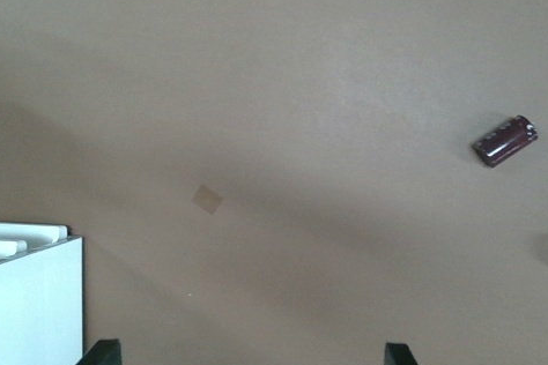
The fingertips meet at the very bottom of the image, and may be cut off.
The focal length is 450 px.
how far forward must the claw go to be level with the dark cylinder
Moving straight along its axis, the tool tip reaches the level of the dark cylinder after 0.278 m.
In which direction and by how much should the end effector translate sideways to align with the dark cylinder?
The horizontal offset in the image from the tool tip to the dark cylinder is 0.227 m to the right.
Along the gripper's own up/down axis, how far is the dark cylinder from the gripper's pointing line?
In the gripper frame, the vertical correction needed to align with the dark cylinder is 0.076 m up.
